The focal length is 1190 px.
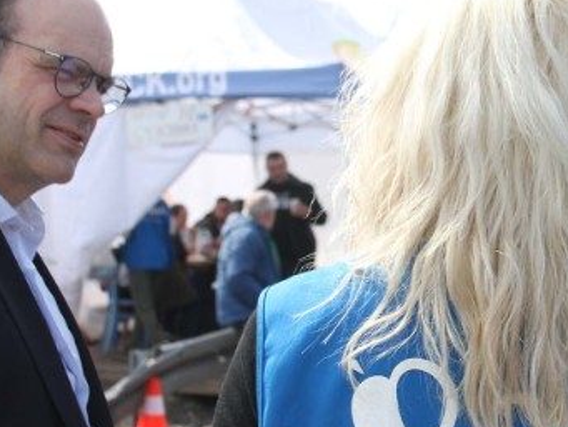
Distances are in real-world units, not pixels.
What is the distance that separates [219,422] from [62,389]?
38 centimetres

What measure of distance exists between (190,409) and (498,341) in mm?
8427

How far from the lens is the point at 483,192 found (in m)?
1.40

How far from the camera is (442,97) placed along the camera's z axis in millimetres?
1435

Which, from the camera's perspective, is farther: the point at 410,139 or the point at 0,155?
the point at 0,155

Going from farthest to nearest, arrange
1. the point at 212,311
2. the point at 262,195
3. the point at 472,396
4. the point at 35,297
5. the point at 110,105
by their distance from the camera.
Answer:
the point at 212,311 > the point at 262,195 > the point at 110,105 > the point at 35,297 > the point at 472,396

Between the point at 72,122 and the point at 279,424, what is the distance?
0.87m

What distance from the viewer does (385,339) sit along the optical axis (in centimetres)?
140

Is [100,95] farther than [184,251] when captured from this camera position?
No

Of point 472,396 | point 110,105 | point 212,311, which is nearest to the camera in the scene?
point 472,396

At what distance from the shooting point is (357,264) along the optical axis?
1.47 metres

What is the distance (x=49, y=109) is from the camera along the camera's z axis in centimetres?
206

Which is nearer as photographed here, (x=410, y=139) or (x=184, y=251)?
(x=410, y=139)

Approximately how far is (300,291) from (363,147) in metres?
0.20

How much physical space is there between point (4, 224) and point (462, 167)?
911 mm

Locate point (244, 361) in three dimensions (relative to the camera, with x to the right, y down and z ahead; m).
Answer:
(-0.05, 0.18, 1.50)

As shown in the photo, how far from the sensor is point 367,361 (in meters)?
1.41

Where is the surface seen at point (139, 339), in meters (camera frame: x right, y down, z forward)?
(-1.48, 1.29, 12.39)

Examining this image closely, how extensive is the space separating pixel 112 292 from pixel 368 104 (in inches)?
495

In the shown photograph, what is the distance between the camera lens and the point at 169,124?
34.7 feet

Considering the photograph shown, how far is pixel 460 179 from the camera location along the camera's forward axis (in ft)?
4.66

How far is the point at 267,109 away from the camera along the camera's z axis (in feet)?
51.9

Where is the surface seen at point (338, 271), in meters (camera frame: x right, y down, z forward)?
(0.07, 0.07, 1.50)
